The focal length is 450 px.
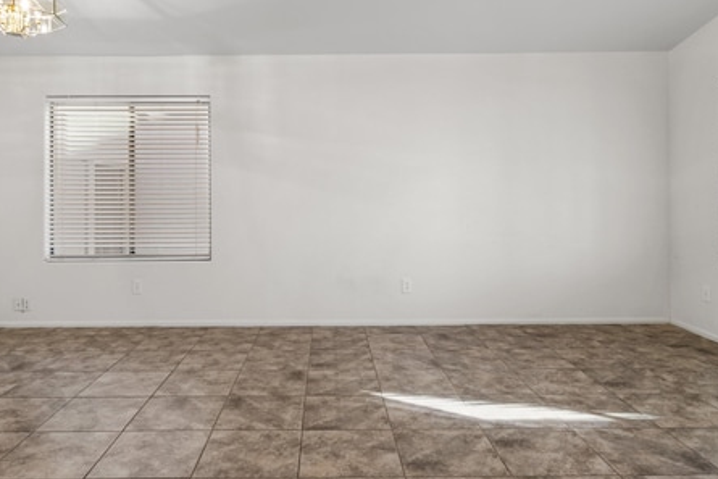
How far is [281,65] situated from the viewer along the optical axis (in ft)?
14.4

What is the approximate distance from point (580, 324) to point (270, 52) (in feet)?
13.5

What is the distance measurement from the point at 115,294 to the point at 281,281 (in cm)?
167

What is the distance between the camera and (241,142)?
4417 mm

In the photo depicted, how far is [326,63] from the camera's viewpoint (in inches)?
174

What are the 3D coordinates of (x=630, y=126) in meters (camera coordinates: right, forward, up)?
(2.70, 4.72, 1.15)

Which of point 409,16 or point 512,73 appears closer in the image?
point 409,16

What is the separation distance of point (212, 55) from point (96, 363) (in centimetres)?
301

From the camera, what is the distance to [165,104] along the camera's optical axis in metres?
4.42

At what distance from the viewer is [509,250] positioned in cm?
472

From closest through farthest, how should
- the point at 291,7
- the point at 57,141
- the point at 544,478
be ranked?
the point at 544,478 < the point at 291,7 < the point at 57,141

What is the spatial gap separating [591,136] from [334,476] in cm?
414

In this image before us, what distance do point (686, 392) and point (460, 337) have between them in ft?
5.36

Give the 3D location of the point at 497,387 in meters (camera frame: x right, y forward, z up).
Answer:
(0.91, 3.17, -0.98)

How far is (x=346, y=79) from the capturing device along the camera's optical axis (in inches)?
176

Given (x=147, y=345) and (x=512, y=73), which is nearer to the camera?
(x=147, y=345)

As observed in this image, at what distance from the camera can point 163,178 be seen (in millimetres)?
4425

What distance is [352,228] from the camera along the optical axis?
15.0ft

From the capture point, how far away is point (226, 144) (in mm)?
4406

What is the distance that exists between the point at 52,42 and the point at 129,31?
819mm

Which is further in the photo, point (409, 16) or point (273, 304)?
point (273, 304)

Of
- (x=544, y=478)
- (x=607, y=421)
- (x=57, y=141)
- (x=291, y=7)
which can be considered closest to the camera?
(x=544, y=478)

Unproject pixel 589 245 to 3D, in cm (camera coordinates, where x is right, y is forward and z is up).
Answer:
(230, 476, -5)
